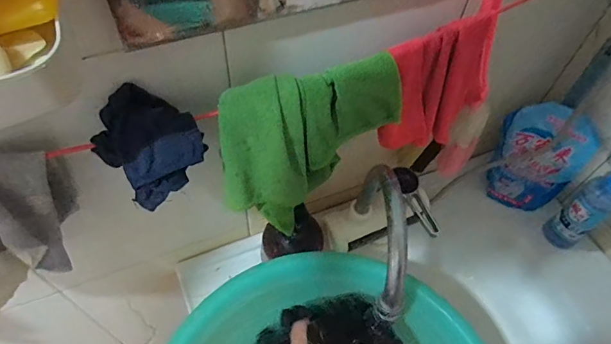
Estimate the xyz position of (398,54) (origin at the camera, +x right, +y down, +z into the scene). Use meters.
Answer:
(0.082, -0.104, 0.377)

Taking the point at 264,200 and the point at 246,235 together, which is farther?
the point at 246,235

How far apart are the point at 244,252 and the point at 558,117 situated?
476 millimetres

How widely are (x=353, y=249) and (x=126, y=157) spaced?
339 mm

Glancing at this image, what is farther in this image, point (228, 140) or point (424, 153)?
point (424, 153)

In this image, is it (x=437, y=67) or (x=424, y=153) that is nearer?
(x=437, y=67)

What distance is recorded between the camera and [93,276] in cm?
55.4

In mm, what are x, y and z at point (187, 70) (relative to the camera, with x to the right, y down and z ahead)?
(-104, -90, 377)

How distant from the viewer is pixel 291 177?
1.296 feet

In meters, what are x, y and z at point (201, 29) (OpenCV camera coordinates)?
(-0.077, -0.105, 0.317)

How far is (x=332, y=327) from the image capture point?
0.41m

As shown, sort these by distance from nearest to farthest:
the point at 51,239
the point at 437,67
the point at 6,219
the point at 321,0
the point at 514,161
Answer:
the point at 6,219 < the point at 51,239 < the point at 437,67 < the point at 514,161 < the point at 321,0

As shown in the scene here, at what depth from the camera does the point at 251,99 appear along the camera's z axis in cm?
33.9

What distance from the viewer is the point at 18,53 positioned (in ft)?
0.74

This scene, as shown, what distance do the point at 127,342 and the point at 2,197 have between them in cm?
51.9

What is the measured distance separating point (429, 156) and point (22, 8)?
1.600ft

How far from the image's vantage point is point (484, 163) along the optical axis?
67.2 centimetres

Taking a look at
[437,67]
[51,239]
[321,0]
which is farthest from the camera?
[321,0]

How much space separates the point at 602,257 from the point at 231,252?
0.55 metres

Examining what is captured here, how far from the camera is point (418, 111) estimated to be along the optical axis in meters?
0.44

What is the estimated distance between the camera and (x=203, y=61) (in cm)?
37.6

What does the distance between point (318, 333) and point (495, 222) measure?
43.2 cm

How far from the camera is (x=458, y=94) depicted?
451mm
